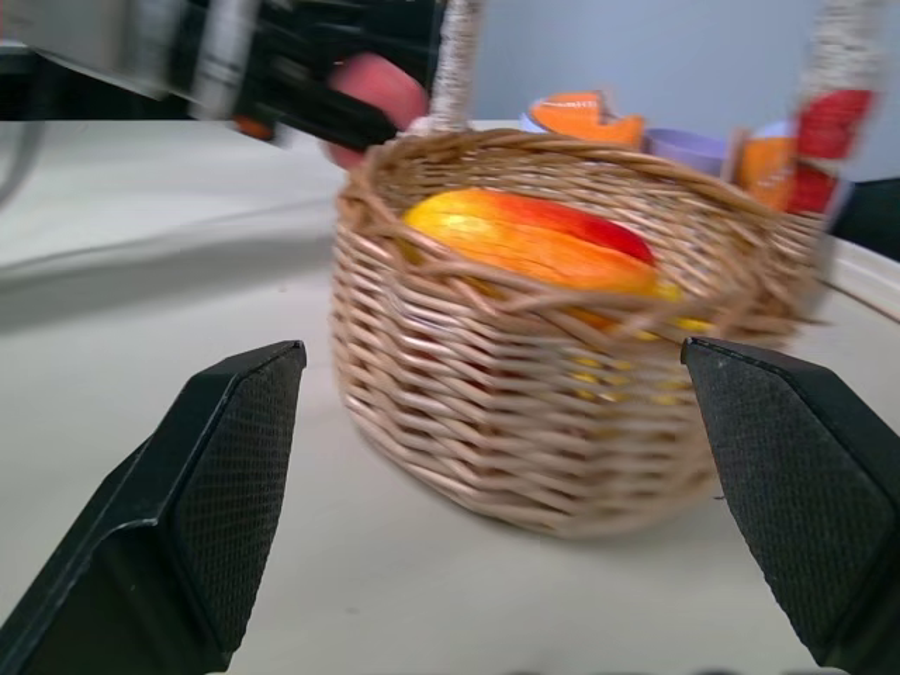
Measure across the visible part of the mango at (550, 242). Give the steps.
Physical size ≈ 10.3 cm
Edge pixels: (415, 206), (657, 272)
Apparent size = √((657 - 415)² + (272 - 206)²) = 251 px
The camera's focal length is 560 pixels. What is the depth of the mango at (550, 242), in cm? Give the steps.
Depth = focal length × physical size / apparent size = 560 × 10.3 / 251 = 23.0 cm
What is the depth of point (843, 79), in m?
0.150
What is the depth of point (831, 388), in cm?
7.2
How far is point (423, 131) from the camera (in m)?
0.290
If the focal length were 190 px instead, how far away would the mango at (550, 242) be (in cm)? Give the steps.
Depth = focal length × physical size / apparent size = 190 × 10.3 / 251 = 7.8 cm
